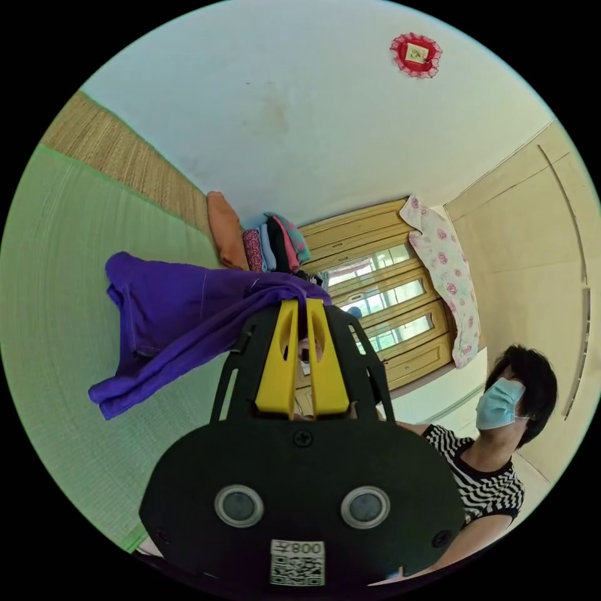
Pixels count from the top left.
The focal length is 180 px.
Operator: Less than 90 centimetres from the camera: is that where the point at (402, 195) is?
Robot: no
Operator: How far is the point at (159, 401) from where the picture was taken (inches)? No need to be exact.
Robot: 11
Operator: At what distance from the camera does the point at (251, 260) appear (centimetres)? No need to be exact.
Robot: 126
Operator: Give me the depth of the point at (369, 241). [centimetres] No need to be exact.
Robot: 167
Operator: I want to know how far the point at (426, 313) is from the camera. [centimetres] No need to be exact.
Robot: 170
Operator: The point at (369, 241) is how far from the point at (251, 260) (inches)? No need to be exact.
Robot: 47
